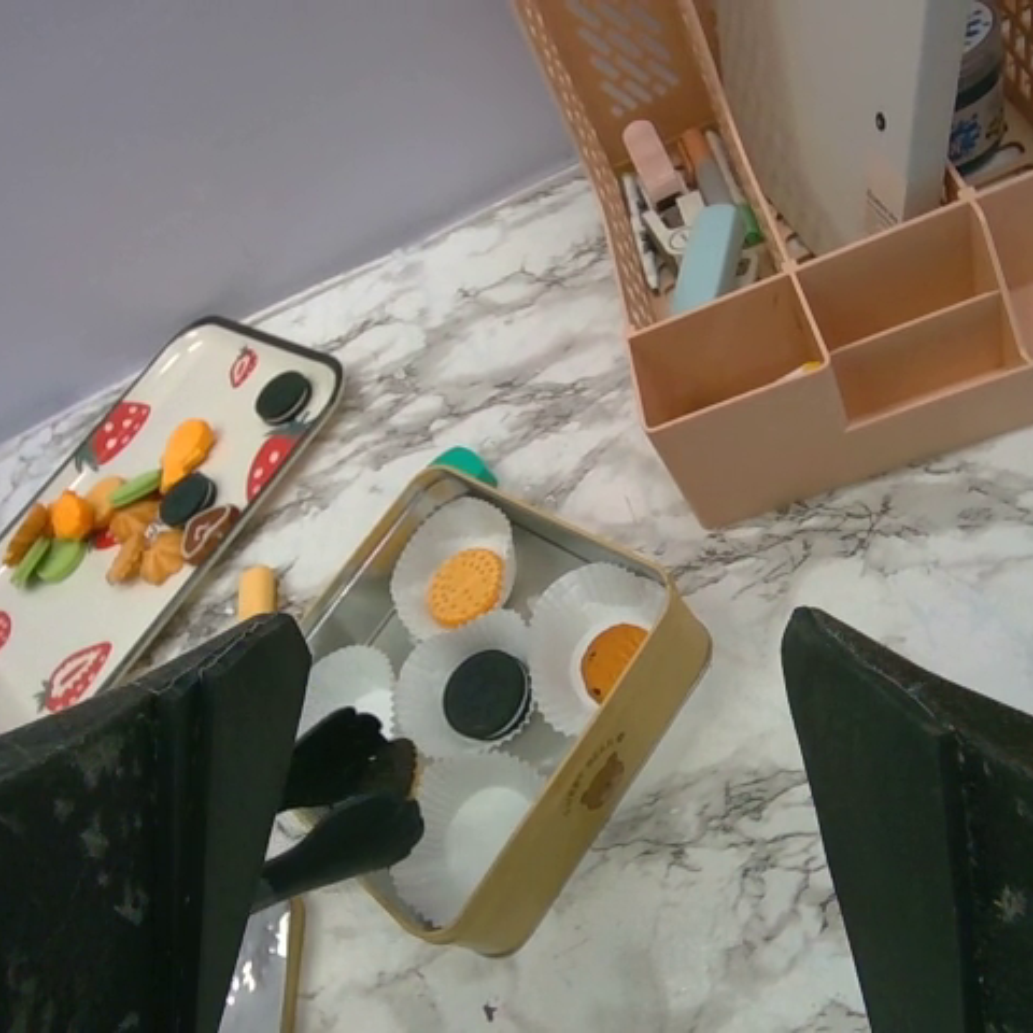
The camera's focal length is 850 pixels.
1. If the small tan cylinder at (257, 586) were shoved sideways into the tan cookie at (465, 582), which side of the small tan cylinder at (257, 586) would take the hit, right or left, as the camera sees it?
Right
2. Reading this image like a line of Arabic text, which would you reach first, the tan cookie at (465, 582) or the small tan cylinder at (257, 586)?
The tan cookie
